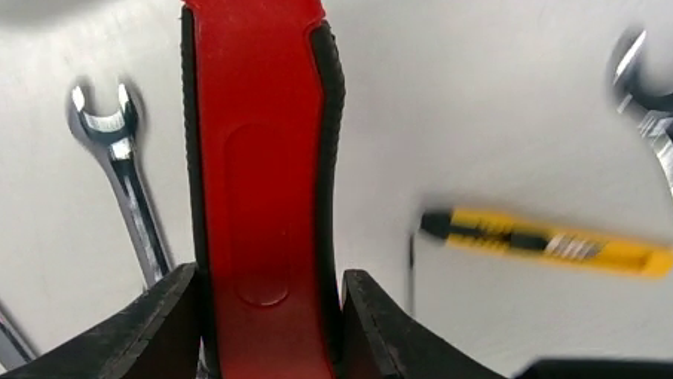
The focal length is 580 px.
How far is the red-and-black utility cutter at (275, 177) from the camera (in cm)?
11.4
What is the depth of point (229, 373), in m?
0.129
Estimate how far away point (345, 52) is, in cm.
22.2
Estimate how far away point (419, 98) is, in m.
0.225
